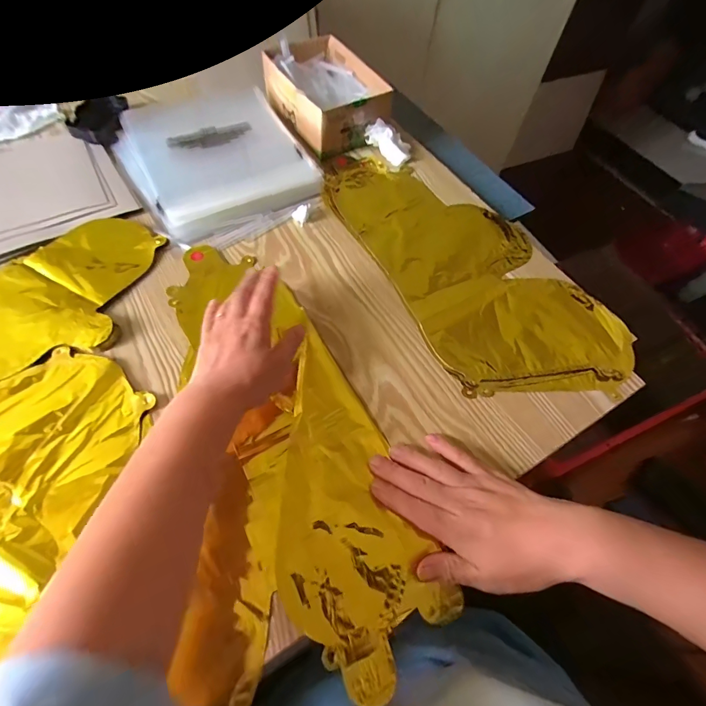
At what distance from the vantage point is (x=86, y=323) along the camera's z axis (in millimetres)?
409

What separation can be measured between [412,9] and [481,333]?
36.64 inches

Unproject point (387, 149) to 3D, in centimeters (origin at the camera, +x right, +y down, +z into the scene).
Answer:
(5.2, -30.6, 58.8)

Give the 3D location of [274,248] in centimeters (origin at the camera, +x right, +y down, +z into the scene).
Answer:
(-9.9, -13.3, 49.7)

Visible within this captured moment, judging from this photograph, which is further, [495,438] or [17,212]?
[17,212]

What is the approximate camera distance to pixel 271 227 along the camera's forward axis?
0.51 m

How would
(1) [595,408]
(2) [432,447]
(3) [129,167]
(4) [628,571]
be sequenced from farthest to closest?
(3) [129,167] > (1) [595,408] > (2) [432,447] > (4) [628,571]

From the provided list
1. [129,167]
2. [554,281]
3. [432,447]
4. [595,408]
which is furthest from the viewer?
[129,167]

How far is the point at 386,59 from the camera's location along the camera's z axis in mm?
1039

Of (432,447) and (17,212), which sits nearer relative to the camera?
(432,447)

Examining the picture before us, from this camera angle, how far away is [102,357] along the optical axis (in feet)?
1.31

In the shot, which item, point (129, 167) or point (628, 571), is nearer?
point (628, 571)

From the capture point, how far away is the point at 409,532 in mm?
335

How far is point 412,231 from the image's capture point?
516 millimetres

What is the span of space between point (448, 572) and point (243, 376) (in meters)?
0.22

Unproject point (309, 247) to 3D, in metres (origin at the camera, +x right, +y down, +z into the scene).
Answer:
(-0.056, -0.135, 0.501)

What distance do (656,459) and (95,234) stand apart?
953 millimetres

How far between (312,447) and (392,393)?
0.10 m

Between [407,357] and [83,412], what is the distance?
0.32 m

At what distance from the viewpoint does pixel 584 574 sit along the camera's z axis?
27.4cm

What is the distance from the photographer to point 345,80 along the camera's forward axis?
2.011 ft

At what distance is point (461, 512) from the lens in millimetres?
314

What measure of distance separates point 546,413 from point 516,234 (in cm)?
26.1
